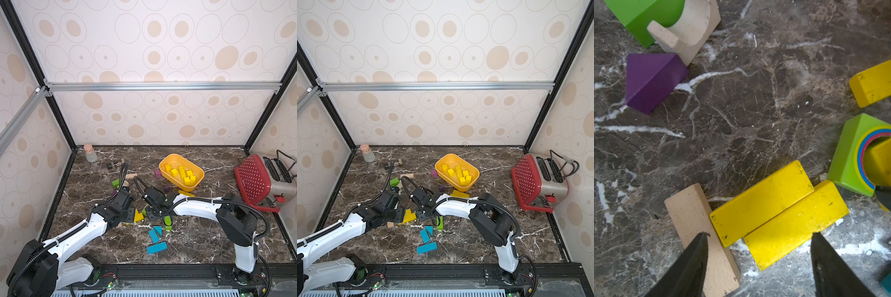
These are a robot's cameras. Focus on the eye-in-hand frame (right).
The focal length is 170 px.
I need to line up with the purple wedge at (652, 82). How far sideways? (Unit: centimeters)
Left by 9.0 cm
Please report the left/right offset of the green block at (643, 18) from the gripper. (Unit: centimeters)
Left by 10.1 cm
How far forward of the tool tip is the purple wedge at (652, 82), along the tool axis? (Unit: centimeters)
Roughly 8.6 cm
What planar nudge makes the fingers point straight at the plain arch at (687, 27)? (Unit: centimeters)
Left by 6.8 cm, up by 11.2 cm
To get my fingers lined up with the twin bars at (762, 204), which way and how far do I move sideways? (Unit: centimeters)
Right by 0.3 cm
